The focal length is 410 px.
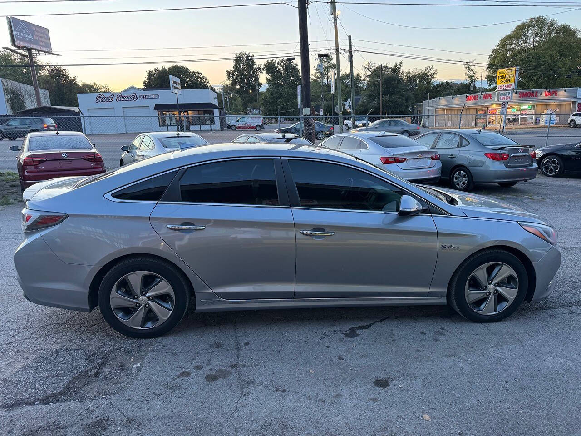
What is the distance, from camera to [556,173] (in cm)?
1216

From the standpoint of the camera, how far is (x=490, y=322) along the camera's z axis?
12.4 ft

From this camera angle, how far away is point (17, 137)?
29391 mm

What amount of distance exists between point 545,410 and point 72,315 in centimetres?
406

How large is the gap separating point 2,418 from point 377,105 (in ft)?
217

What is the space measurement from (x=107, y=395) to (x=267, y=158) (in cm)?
220

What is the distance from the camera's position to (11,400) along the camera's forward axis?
9.03ft

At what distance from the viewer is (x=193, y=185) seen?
11.5ft

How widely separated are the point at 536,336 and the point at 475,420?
4.61 feet

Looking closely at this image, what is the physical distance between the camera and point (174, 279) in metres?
3.39

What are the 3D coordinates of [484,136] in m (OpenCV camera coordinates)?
(4.84, -2.02, 10.11)

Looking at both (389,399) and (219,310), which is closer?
(389,399)

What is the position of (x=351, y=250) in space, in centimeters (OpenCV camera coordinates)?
(52, 27, 348)

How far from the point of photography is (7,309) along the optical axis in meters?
4.09

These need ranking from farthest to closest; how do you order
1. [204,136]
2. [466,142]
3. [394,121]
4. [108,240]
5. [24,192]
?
1. [394,121]
2. [204,136]
3. [466,142]
4. [24,192]
5. [108,240]

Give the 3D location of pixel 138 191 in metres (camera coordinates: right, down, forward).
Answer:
(-1.29, -0.22, 3.45)

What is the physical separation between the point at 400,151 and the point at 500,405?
7204 mm

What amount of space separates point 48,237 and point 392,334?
3.03 metres

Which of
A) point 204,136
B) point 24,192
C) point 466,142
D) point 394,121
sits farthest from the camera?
point 394,121

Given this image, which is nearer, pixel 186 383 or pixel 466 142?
pixel 186 383

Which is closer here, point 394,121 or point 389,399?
point 389,399

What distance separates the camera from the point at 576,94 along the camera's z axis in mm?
46000

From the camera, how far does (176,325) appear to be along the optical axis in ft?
11.9
